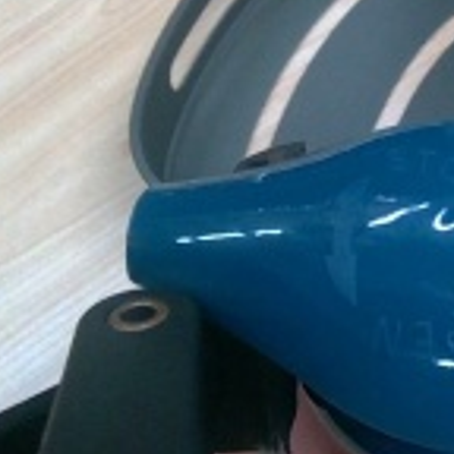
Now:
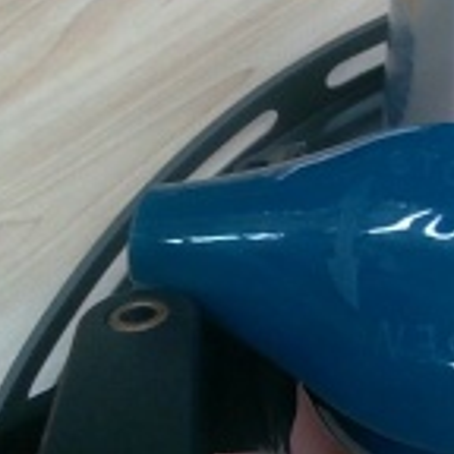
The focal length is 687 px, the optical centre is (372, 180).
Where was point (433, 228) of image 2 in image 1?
moved
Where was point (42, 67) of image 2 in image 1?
out of view
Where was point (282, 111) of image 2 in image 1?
out of view
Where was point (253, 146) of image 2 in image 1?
out of view
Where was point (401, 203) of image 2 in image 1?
moved
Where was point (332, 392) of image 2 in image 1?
on the gripper
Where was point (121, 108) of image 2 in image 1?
out of view
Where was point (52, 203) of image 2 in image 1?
out of view
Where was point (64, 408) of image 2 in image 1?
on the gripper
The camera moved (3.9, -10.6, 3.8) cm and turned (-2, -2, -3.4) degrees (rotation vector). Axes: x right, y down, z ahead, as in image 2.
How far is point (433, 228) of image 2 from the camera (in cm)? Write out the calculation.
Same point in image 1: it moved, so can't triangulate
Depth: about 7.5 cm
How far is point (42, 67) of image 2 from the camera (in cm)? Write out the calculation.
Same point in image 1: out of view, so can't triangulate
Depth: about 25.7 cm
